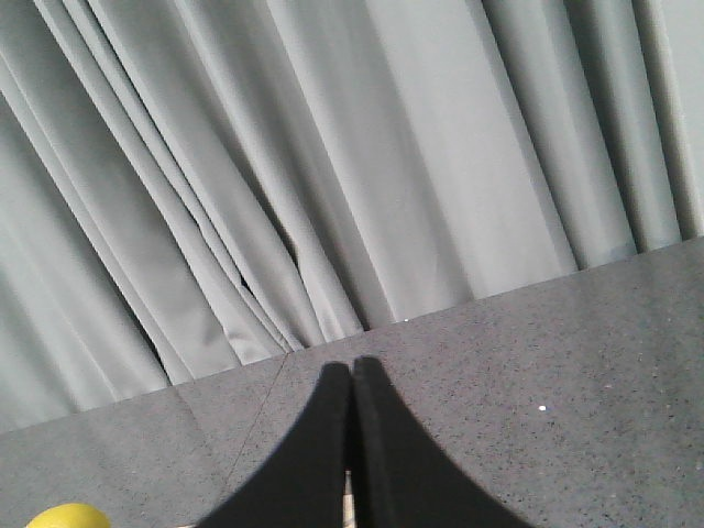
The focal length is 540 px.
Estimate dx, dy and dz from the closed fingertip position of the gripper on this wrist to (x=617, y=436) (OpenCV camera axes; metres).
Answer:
(0.204, 0.111, 0.308)

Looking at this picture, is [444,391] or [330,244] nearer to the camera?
[444,391]

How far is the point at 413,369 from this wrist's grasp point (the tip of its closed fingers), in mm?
523

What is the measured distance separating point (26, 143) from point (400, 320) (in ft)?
1.88

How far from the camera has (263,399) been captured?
69.6 cm

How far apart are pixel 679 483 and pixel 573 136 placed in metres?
0.40

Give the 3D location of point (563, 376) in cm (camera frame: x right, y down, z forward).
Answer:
(19.7, 11.8, 51.5)

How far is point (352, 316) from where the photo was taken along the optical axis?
0.76 m

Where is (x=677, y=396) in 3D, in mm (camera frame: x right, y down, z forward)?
(259, 116, 438)

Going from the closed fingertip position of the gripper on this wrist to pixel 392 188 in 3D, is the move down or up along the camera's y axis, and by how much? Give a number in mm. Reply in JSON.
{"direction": "up", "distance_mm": 114}

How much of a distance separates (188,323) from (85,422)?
24.1cm

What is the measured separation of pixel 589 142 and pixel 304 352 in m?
0.46

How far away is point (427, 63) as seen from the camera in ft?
2.07

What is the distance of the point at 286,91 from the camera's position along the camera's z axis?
68.4 cm

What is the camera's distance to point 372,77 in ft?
2.14

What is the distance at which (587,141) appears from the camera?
2.083 feet

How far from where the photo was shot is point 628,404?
451mm

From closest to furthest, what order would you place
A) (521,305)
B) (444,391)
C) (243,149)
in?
(444,391) → (521,305) → (243,149)

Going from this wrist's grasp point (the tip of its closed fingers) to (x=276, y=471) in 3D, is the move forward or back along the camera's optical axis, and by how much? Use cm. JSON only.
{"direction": "back", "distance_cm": 4.3}

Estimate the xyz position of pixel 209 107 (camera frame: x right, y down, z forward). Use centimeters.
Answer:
(-19.2, -19.0, 70.7)

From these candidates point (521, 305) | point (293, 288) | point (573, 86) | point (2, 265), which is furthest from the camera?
point (2, 265)

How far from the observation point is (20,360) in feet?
2.88

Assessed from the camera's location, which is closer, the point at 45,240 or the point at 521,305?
the point at 521,305

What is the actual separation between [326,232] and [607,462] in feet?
1.46

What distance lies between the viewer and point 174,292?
792 mm

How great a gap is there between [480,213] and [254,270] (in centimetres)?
31.3

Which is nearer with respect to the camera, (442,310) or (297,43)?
(297,43)
